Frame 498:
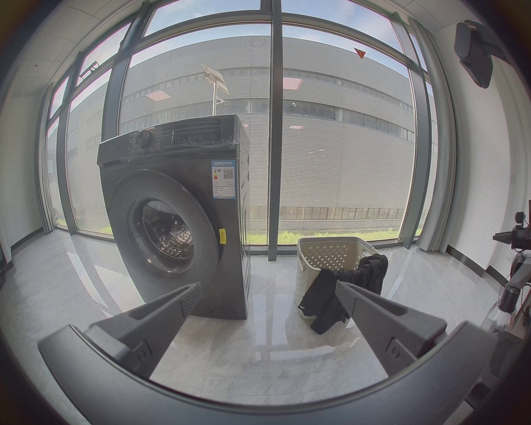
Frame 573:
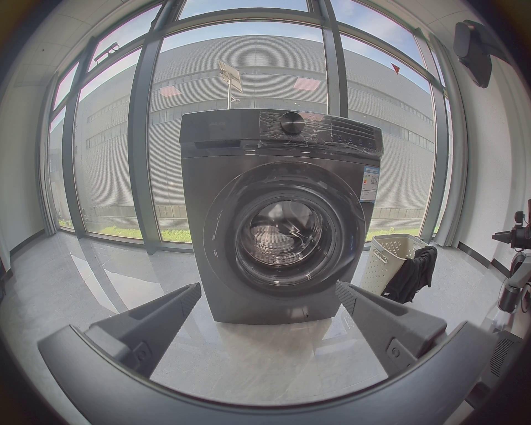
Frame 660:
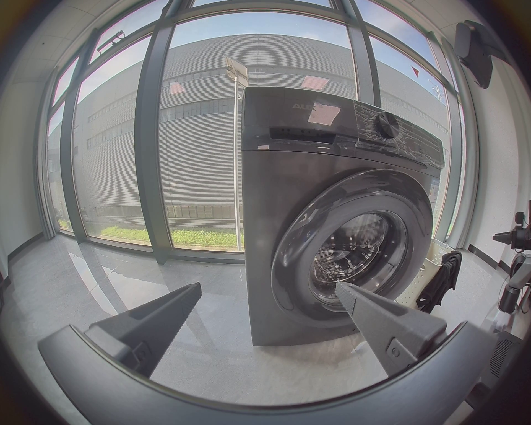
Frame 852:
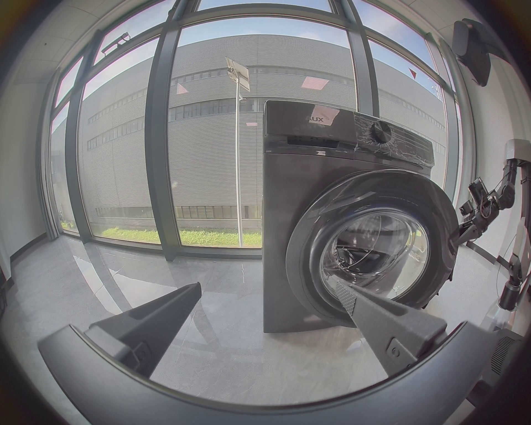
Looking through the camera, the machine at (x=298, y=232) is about 31.7 cm away.
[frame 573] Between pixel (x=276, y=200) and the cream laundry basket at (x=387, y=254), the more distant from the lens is the cream laundry basket at (x=387, y=254).
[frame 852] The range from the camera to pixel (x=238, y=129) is 83.9 cm.
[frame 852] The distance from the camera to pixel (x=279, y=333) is 52.3 cm.
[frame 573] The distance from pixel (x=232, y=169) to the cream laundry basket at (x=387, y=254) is 75.7 cm.
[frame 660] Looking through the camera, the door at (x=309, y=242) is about 26.7 cm away.
